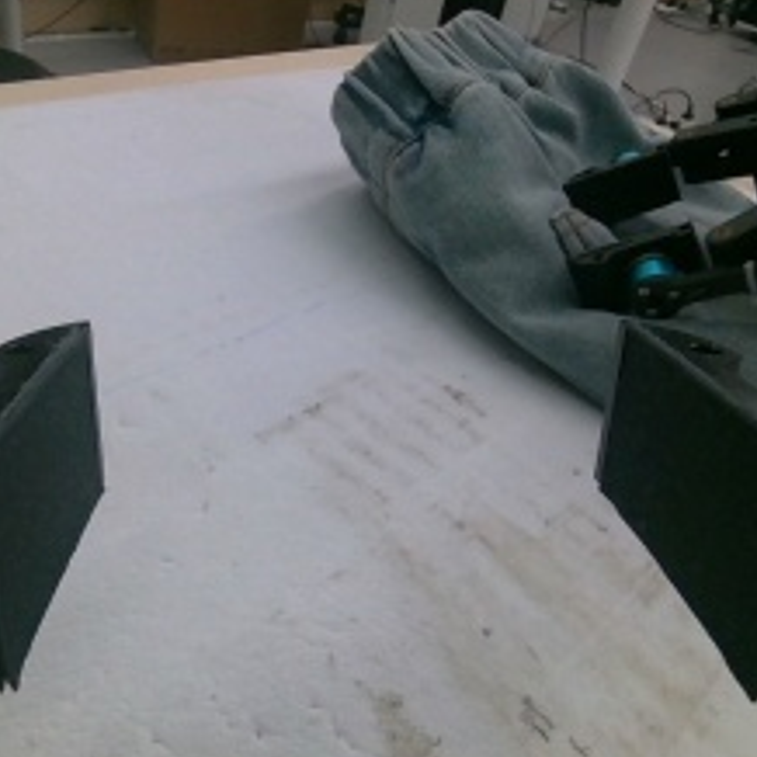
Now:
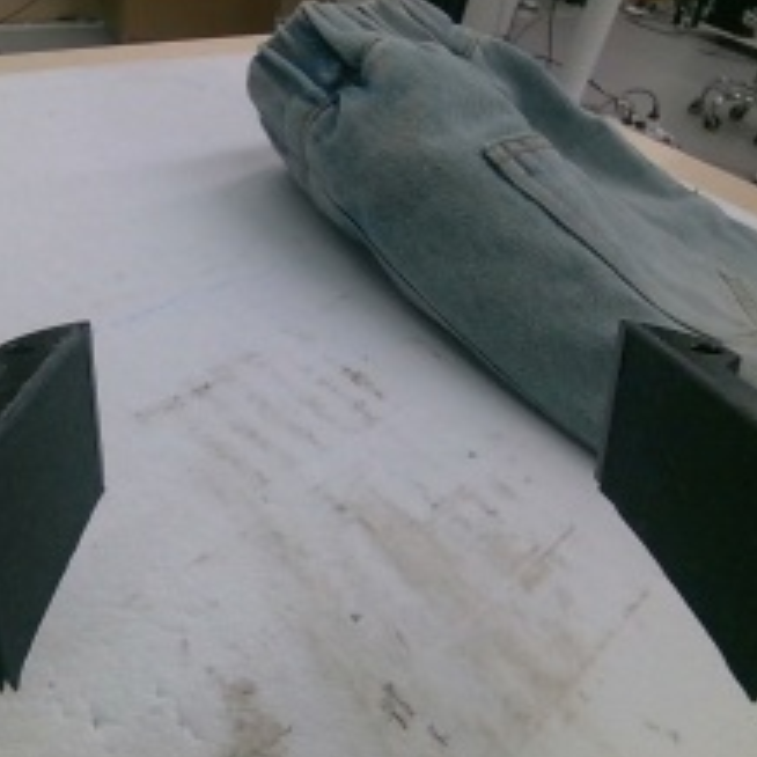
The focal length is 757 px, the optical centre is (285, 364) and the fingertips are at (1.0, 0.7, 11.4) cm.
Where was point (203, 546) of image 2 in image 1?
[335, 563]
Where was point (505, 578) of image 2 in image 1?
[624, 593]
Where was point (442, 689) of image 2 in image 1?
[578, 702]
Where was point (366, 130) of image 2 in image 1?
[450, 173]
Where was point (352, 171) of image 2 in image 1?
[433, 211]
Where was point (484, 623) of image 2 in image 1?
[609, 638]
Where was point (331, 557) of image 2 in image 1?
[457, 573]
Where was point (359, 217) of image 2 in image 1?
[439, 253]
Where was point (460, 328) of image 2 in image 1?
[541, 351]
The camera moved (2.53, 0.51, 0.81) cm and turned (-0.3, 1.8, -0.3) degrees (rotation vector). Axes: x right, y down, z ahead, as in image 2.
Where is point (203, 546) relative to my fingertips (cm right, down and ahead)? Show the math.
In image 1: (335, 563)
Lens distortion: small
Corrected for the turn = (335, 563) rotated by (0.3, -1.8, 0.3) degrees = (310, 559)
Parallax in x = 310 - 203 = 107 px
Pixels from centre = 310 - 285 = 25 px
Depth = (focal length * move right - pixels from centre * move ahead) / parallax = (757 * 2.53 - 25 * 0.81) / 107 = (1915.21 - 20.25) / 107 = 1894.96 / 107 = 17.7 cm
Right of the camera = (x - centre x) * depth / focal length = (203 - 285) * 17.7 / 757 = -1.9 cm
Down from the camera = (y - centre y) * depth / focal length = (546 - 364) * 17.7 / 757 = 4.3 cm
From the fingertips = (right, down, depth) - fingertips = (-1.9, 4.3, 17.7) - (1.0, 0.7, 11.4) = (-2.9, 3.6, 6.3) cm
Between the fingers? no
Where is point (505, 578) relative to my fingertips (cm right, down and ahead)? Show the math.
In image 1: (624, 593)
Lens distortion: small
Corrected for the turn = (624, 593) rotated by (0.3, -1.8, 0.3) degrees = (594, 587)
Parallax in x = 594 - 505 = 89 px
Pixels from centre = 594 - 285 = 309 px
Depth = (focal length * move right - pixels from centre * move ahead) / parallax = (757 * 2.53 - 309 * 0.81) / 89 = (1915.21 - 250.29) / 89 = 1664.92 / 89 = 18.7 cm
Right of the camera = (x - centre x) * depth / focal length = (505 - 285) * 18.7 / 757 = 5.4 cm
Down from the camera = (y - centre y) * depth / focal length = (578 - 364) * 18.7 / 757 = 5.3 cm
From the fingertips = (right, down, depth) - fingertips = (5.4, 5.3, 18.7) - (1.0, 0.7, 11.4) = (4.4, 4.6, 7.3) cm
Between the fingers? no
